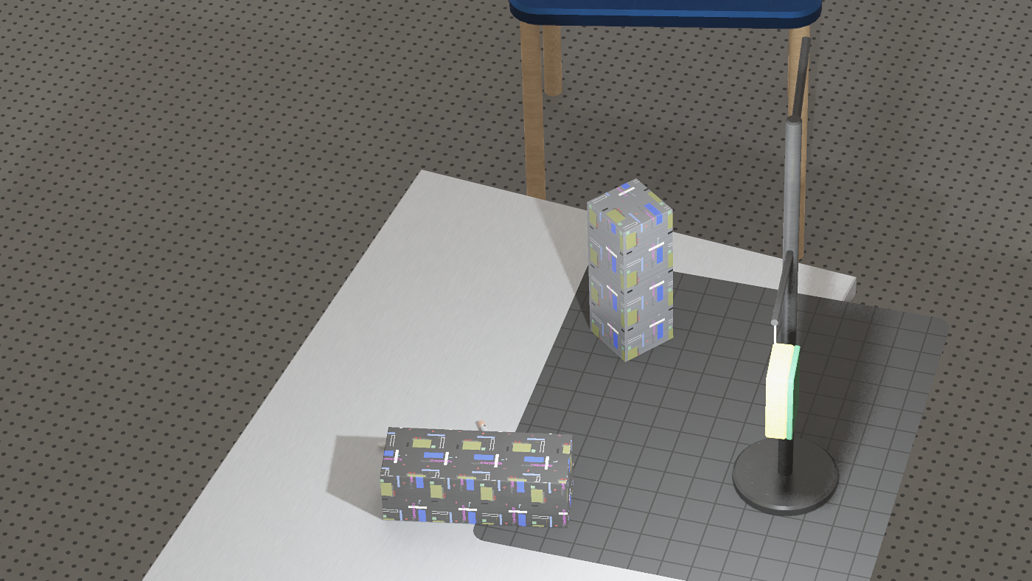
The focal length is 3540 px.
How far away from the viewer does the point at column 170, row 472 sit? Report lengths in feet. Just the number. 16.2
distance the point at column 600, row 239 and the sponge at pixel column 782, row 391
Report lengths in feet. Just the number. 1.6
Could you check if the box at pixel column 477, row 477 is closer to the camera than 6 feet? no
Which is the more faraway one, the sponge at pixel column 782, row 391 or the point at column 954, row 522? point at column 954, row 522
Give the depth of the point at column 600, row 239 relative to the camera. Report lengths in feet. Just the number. 13.2
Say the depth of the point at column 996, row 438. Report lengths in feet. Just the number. 16.2
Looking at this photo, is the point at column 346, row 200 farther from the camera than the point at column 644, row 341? yes
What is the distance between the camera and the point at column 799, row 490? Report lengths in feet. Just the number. 12.9
